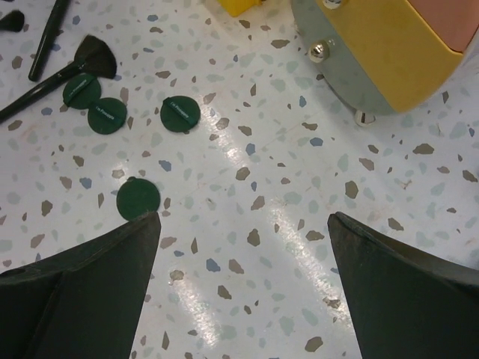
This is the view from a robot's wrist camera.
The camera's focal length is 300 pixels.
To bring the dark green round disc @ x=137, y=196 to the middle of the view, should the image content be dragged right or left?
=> right
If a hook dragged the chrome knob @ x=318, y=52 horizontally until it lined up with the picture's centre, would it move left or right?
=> left
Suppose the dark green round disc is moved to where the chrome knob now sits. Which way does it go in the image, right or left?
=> right
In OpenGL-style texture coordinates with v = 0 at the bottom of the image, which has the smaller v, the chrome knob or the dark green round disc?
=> the dark green round disc
